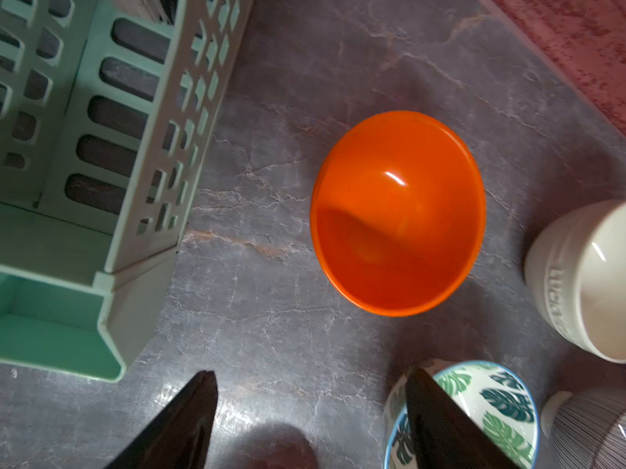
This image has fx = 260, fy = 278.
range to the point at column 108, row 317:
3.9 inches.
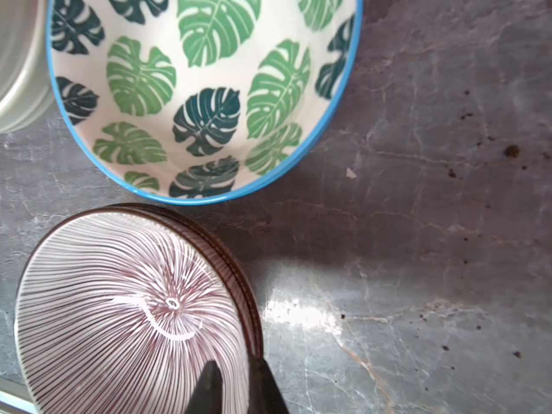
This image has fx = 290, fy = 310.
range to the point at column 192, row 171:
4.9 inches.
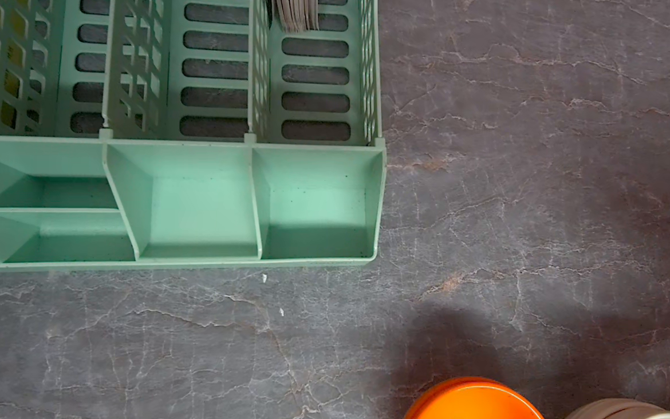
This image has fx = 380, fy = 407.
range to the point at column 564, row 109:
14.1 inches.
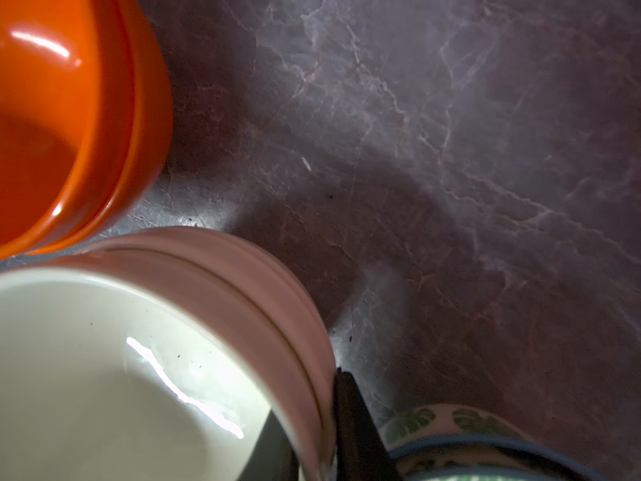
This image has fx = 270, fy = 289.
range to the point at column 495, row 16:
4.6 inches.
